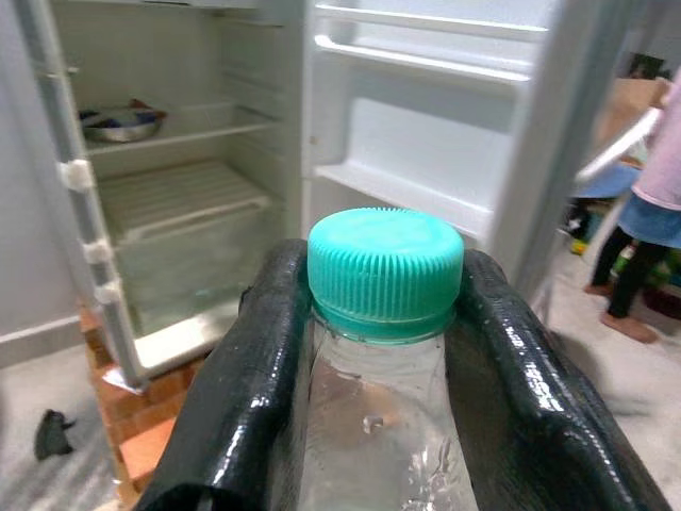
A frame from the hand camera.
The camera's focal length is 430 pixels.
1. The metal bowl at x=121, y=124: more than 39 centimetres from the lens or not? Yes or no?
yes
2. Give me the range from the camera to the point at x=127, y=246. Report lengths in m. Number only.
0.766
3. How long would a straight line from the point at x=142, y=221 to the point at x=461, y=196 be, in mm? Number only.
581
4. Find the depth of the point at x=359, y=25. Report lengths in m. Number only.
0.576
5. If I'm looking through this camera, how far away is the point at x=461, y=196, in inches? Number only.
24.2
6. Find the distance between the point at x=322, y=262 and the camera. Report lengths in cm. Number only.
7.7
